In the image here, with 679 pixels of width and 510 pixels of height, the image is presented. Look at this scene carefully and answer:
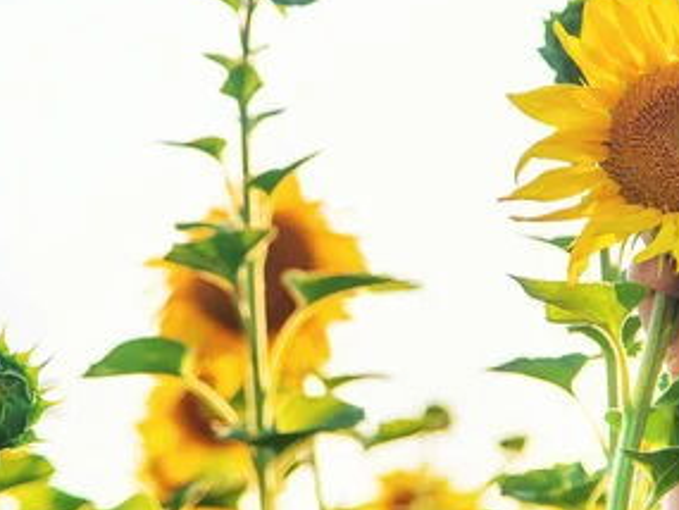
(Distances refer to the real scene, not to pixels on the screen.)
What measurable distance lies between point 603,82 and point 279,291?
1.26 metres

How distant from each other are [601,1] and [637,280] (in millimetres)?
219

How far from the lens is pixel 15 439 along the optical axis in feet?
4.76

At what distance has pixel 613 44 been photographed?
4.15 feet

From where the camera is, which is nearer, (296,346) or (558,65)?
(558,65)

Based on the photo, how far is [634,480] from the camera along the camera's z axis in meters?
1.41

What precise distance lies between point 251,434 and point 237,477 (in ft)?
1.27

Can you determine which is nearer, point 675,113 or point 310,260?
point 675,113

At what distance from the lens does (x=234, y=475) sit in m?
2.29

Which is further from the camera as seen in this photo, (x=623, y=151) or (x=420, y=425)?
(x=420, y=425)

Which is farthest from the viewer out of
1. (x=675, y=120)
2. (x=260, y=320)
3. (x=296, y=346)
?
(x=296, y=346)

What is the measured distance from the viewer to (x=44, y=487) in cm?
192

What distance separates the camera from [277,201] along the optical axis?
8.06 ft

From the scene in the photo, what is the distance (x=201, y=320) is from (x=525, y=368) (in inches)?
36.9

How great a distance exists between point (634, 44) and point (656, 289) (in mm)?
186

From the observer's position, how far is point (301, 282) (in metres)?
1.97

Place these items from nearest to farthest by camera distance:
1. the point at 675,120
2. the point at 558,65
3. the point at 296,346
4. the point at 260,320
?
the point at 675,120, the point at 558,65, the point at 260,320, the point at 296,346

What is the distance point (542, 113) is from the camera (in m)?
1.26

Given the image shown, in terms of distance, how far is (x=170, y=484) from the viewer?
261 cm

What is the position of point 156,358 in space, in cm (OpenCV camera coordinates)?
(-19, 11, 196)

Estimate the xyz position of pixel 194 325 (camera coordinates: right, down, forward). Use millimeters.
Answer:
(-190, 92, 2428)

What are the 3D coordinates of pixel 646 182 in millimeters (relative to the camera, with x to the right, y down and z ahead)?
(206, -49, 1241)

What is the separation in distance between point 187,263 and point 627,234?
0.78 meters
